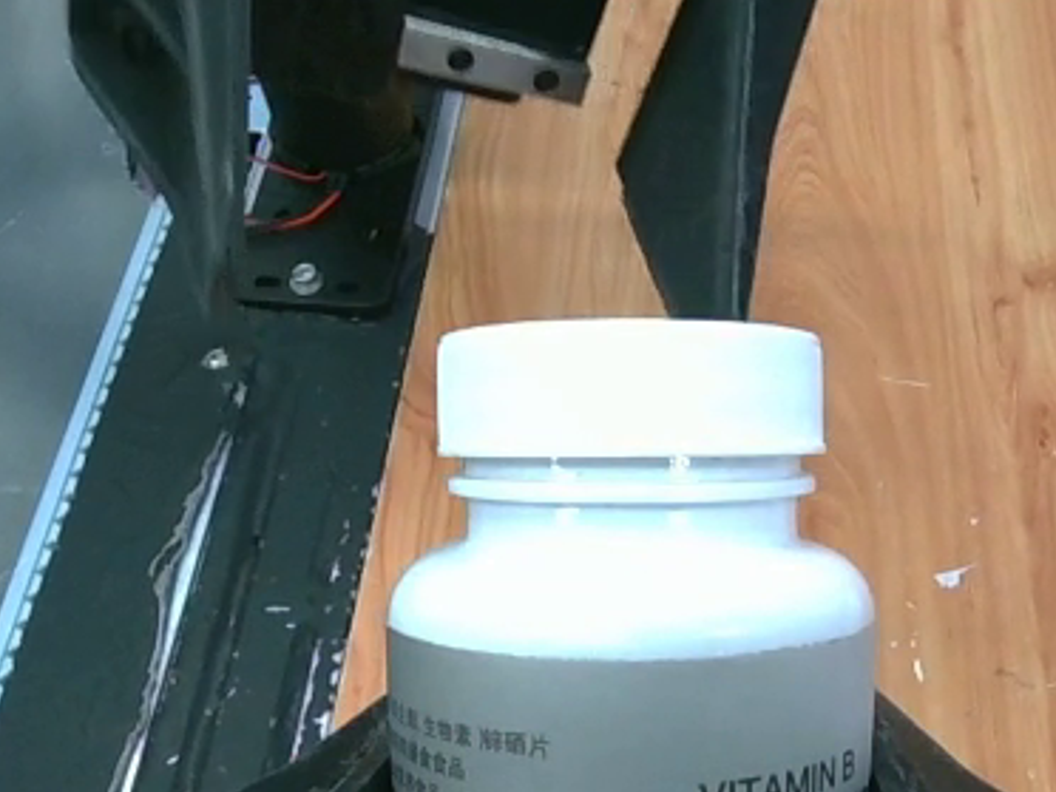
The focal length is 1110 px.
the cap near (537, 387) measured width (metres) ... 0.01
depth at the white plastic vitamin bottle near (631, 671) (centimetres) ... 9
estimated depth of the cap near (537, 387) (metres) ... 0.09
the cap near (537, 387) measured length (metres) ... 0.04
